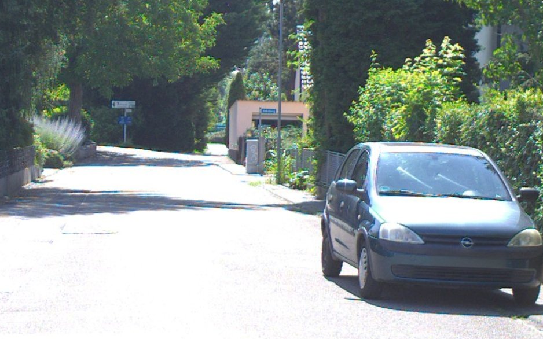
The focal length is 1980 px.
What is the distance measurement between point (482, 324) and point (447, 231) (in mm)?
1574

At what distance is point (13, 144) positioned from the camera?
128ft

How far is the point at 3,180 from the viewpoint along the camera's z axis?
3622 centimetres

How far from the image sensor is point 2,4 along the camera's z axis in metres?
39.1

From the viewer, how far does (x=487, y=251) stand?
17.4 meters

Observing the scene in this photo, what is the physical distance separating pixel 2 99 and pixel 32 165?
19.4 ft

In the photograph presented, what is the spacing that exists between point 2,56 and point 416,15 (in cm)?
911

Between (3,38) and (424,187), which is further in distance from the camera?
(3,38)

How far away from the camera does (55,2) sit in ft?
146

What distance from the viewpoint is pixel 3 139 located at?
40333mm

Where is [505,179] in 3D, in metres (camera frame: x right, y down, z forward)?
(2.29, 0.10, 19.58)

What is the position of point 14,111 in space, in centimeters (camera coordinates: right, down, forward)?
(-504, -113, 3868)

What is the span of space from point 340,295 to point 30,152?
27412mm

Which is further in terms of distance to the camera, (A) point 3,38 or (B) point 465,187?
(A) point 3,38

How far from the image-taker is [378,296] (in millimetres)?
17941

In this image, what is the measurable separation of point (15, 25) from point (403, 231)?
23866 mm

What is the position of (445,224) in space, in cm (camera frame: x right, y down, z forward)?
(152, 48, 1746)

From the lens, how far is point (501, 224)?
1759cm

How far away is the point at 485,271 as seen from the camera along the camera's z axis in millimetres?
17538

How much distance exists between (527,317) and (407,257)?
123 cm
